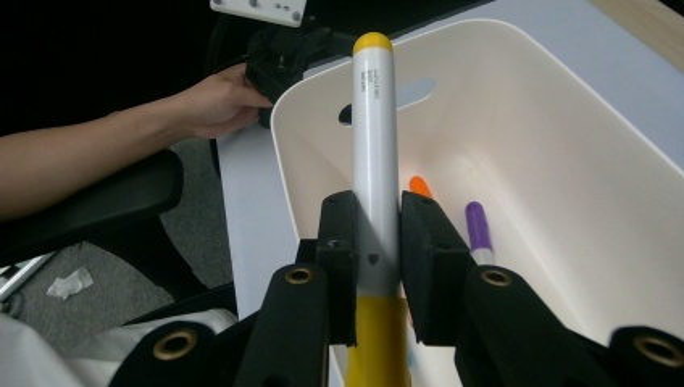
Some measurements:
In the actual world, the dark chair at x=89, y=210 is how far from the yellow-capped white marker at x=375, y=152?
38.2 centimetres
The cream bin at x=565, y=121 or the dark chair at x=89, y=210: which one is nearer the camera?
the cream bin
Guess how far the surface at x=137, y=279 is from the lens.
113.4 centimetres
